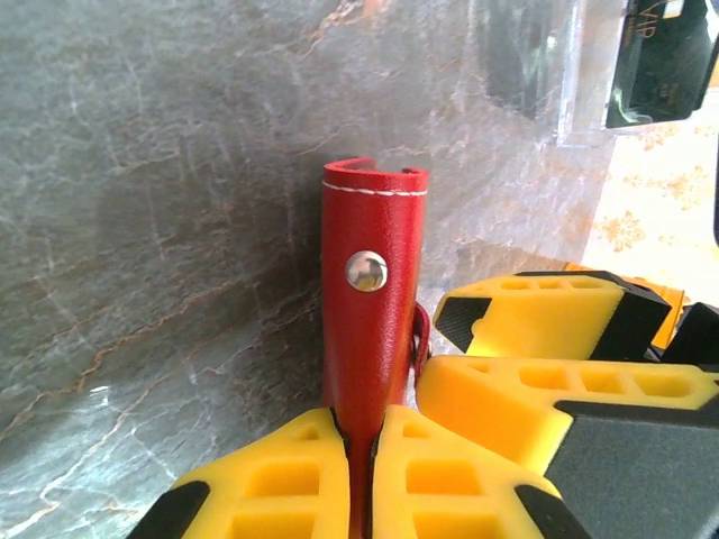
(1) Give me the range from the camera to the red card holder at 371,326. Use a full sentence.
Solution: Relative to the camera, the red card holder at 371,326 sits at a depth of 74 mm.
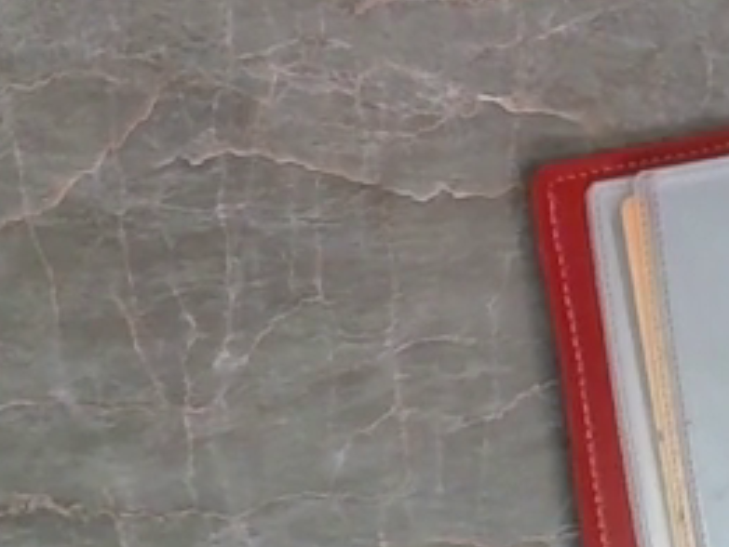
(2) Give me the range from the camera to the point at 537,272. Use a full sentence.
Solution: Relative to the camera, the point at 537,272 sits at a depth of 246 mm.
